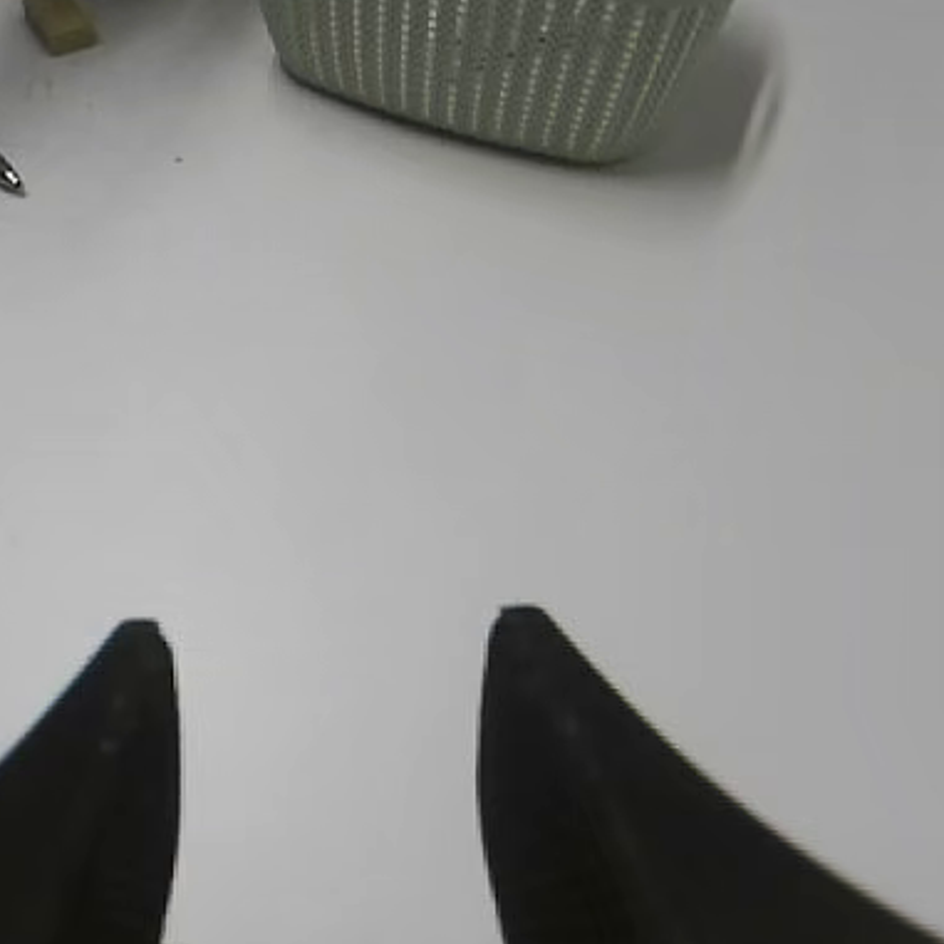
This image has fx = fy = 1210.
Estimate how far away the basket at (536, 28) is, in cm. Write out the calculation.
Actual size: about 18.4 cm
Edge pixels: (271, 33), (712, 33)
Size in pixels = 712 - 271 = 441 px
Depth = focal length * actual size / size in pixels = 1210 * 18.4 / 441 = 50.5 cm
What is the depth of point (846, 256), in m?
0.495
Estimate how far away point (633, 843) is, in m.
0.079
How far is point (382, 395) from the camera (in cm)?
44.1
